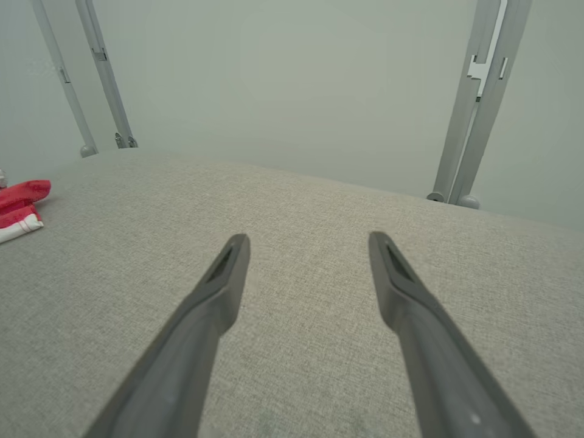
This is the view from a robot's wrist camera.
Pixel 577,418 or pixel 524,348, which one's closer? Format: JSON
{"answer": "pixel 577,418"}

In terms of depth, which comes first from the camera: pixel 400,138 or pixel 332,349? Format: JSON
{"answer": "pixel 332,349"}

What's the camera-distance offset of pixel 67,168 beyond pixel 185,255? Report lengths in centimeters. Format: JSON
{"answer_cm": 22.1}

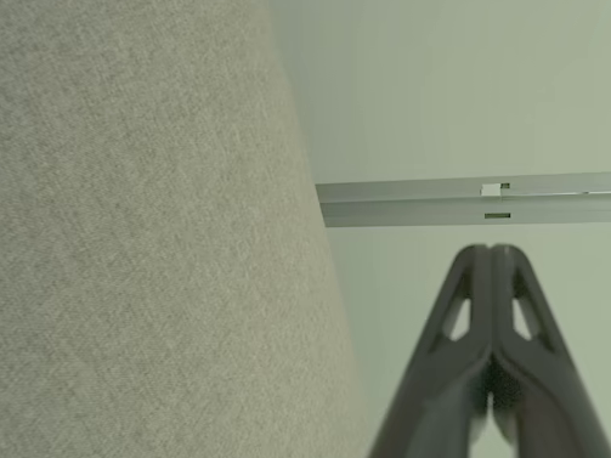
Pixel 496,226 or pixel 97,399, which one's closer? Format: JSON
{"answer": "pixel 97,399"}

In terms of depth, which comes first from the camera: pixel 222,80 or pixel 556,86? Format: JSON
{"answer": "pixel 222,80"}

What's the camera-distance offset of pixel 473,225 beyond pixel 205,345? Report lengths in centimeters. Format: JSON
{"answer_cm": 48.0}

